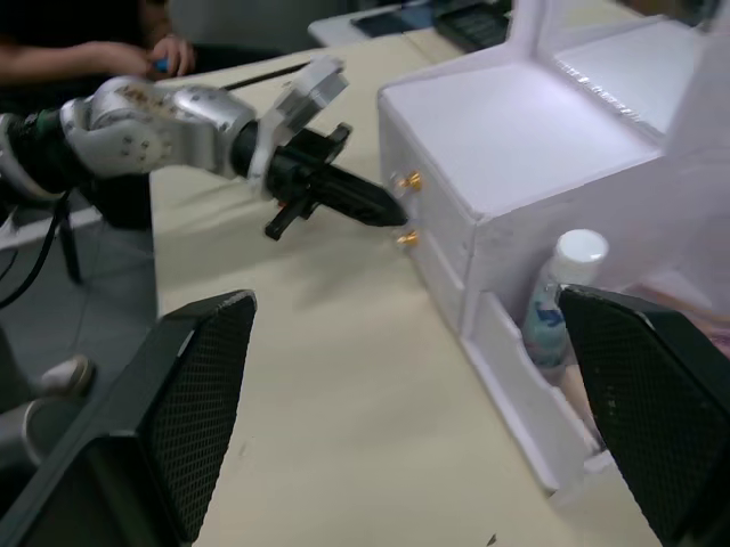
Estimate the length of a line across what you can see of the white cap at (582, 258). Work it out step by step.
Real span ≈ 2.1 cm
Edges: (555, 249), (600, 264)
Span in pixels = √((600 − 555)² + (264 − 249)²) = 47 px
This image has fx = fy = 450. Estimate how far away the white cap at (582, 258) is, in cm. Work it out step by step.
Depth = focal length × real span ÷ span in pixels = 450 × 2.1 ÷ 47 = 20.1 cm
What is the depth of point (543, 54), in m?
0.327
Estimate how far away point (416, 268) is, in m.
0.361
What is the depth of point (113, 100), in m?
0.302
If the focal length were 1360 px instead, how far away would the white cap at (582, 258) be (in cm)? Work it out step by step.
Depth = focal length × real span ÷ span in pixels = 1360 × 2.1 ÷ 47 = 60.8 cm
